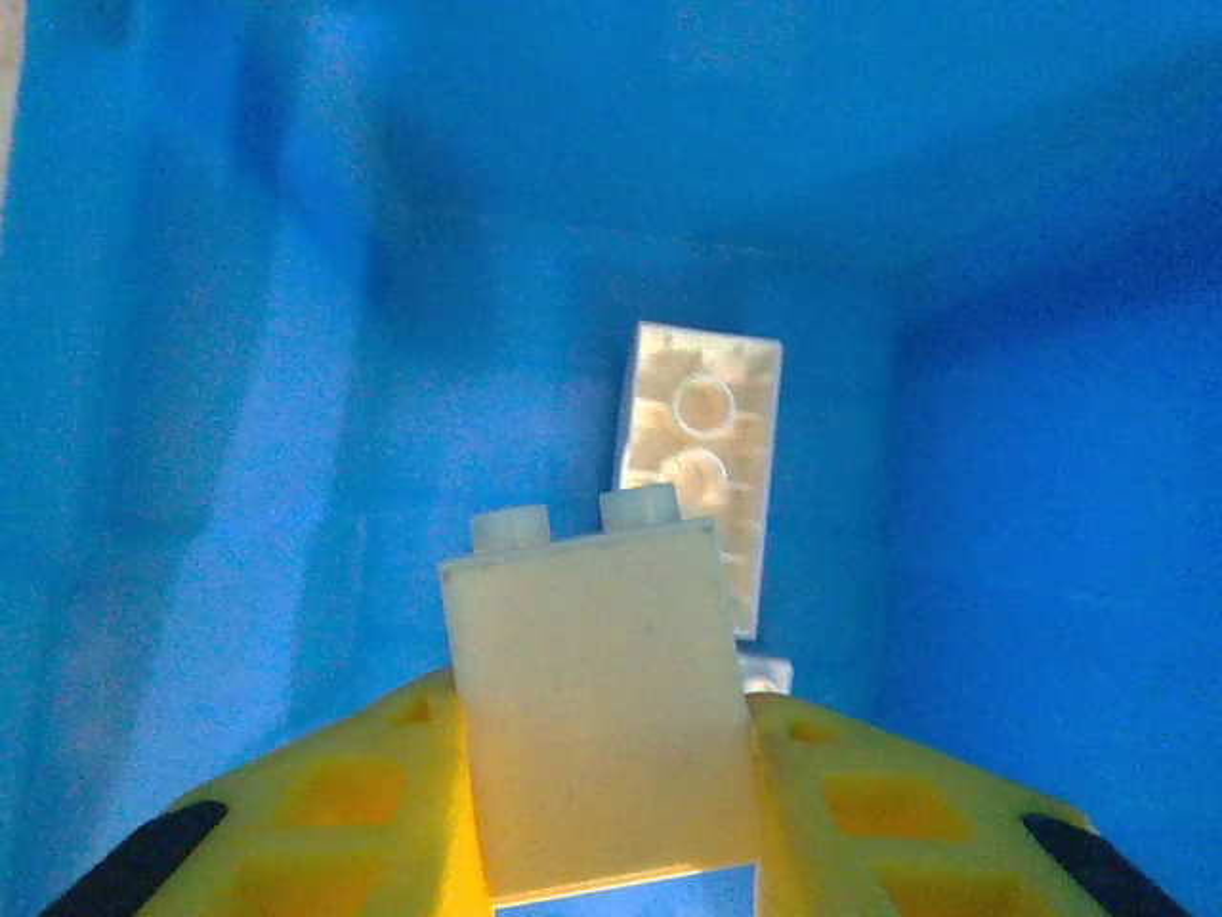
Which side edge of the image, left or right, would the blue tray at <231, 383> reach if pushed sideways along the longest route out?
Right
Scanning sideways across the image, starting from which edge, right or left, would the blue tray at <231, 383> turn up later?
Right
